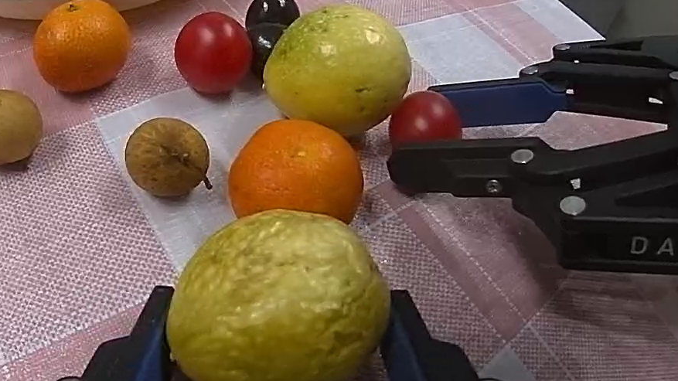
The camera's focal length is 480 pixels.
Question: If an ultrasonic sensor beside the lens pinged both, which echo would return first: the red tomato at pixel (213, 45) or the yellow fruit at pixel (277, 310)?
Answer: the yellow fruit

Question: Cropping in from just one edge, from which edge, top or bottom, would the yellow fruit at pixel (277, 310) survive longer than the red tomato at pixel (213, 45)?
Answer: top

